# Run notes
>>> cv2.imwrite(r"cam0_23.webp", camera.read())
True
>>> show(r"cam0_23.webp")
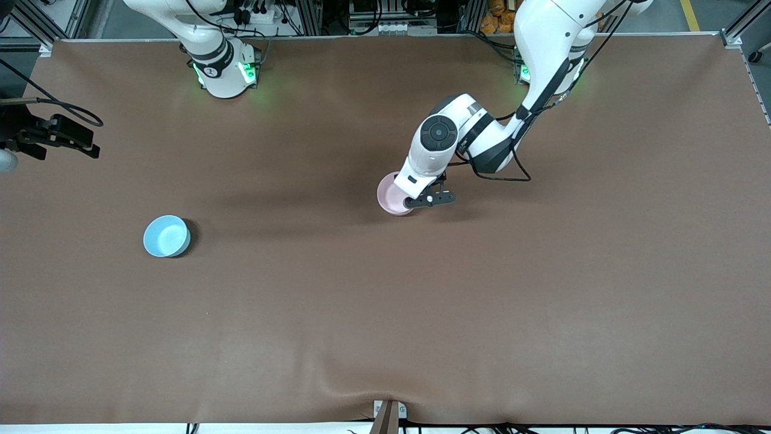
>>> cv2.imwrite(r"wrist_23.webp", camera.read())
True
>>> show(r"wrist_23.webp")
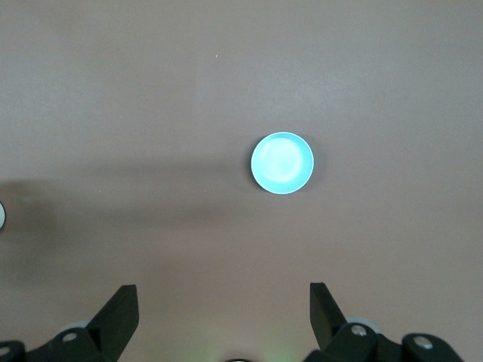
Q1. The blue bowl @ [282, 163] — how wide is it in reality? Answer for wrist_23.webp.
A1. around 12.4 cm

